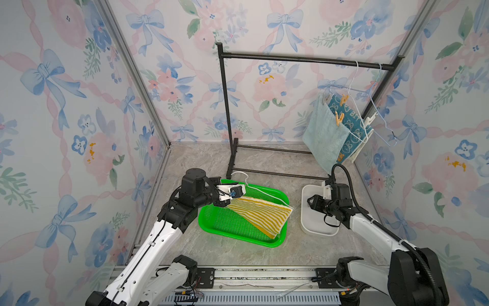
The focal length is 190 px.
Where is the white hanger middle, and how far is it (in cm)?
(358, 111), 70.2 cm
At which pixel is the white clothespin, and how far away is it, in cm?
(368, 120), 75.0 cm
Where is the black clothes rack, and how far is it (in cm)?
(231, 148), 110.4 cm
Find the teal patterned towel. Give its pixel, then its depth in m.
(344, 111), 0.853 m
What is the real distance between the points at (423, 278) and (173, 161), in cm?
114.2
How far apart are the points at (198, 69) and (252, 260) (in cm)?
90.8
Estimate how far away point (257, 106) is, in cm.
107.1
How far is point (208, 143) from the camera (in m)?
1.233
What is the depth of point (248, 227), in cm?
89.1
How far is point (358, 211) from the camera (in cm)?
61.7
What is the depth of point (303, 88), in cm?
99.1
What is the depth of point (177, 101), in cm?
104.1
